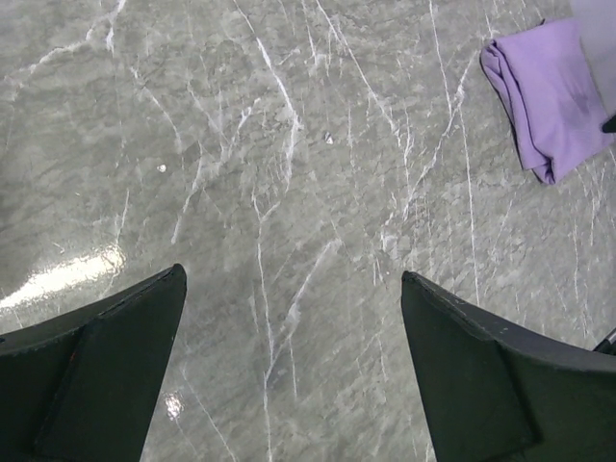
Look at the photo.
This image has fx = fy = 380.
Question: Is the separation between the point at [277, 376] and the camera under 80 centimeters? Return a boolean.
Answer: true

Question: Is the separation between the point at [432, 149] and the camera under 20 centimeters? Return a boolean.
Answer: false

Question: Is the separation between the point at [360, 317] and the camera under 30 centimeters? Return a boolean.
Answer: false

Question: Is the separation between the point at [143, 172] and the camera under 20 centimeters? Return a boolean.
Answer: false

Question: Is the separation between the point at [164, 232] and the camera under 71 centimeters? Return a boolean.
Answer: true

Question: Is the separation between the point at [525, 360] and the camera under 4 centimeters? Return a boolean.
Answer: false

